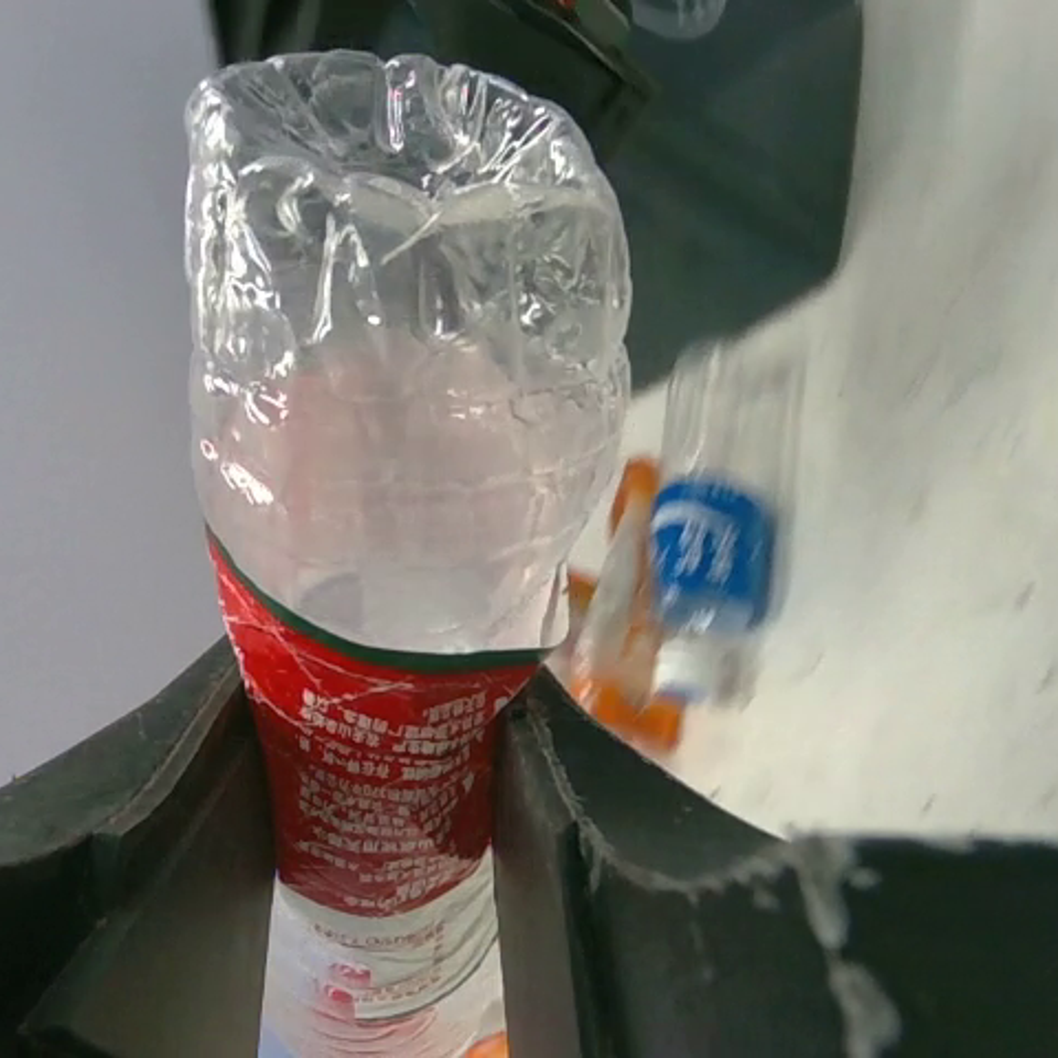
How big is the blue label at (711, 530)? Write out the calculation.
Real size: about 7.5 cm
Edges: (707, 619), (714, 481)
Size in pixels = sqrt((714 - 707)^2 + (619 - 481)^2) = 138 px
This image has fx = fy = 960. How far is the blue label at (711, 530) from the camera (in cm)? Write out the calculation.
Distance from the camera = focal length * real size / size in pixels = 960 * 7.5 / 138 = 52.2 cm
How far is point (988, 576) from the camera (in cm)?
40.0
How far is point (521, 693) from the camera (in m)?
0.112
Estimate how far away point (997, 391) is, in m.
0.430
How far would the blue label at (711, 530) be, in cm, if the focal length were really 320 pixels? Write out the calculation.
Distance from the camera = focal length * real size / size in pixels = 320 * 7.5 / 138 = 17.4 cm
